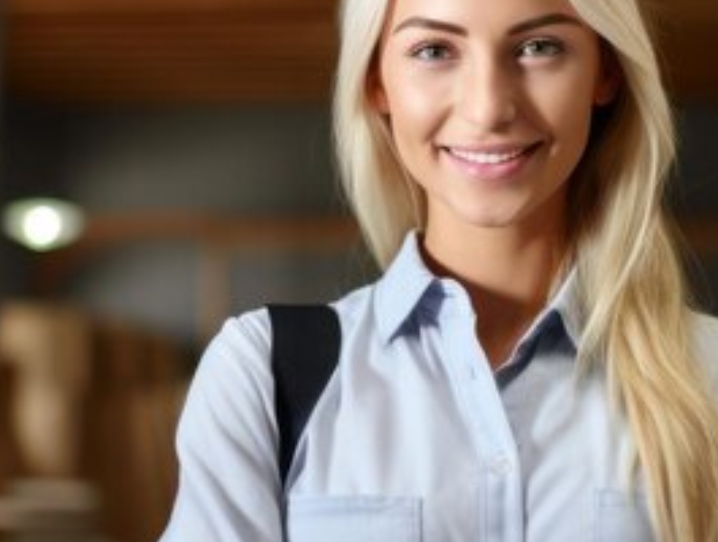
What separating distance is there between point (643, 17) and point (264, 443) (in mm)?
404

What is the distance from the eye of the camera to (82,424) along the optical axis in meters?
8.22

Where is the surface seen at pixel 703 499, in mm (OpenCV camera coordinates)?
(242, 161, 1143)

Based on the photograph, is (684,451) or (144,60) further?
(144,60)

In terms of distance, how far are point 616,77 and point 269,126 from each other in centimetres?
1073

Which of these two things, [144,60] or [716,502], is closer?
[716,502]

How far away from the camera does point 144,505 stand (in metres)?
8.36

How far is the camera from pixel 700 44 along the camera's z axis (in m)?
9.33

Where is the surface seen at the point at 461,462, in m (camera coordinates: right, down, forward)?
(0.07, 0.14, 1.16)

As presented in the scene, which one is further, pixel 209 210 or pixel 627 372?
pixel 209 210

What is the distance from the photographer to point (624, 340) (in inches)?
46.0

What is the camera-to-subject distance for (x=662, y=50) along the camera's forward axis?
1346mm

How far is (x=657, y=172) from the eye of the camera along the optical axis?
3.90 ft

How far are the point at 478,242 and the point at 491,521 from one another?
0.20 meters

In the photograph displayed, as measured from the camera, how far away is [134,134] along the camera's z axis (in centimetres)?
1174

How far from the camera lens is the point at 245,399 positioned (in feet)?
3.86

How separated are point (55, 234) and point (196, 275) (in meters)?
1.88

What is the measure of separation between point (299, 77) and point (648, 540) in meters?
8.16

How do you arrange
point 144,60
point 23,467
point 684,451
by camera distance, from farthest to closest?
point 144,60, point 23,467, point 684,451

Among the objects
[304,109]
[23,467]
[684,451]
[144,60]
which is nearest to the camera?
[684,451]

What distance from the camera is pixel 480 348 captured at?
1181 millimetres

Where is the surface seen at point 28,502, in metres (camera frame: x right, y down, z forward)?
(-1.13, 0.80, 5.72)

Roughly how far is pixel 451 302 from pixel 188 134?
1057 centimetres
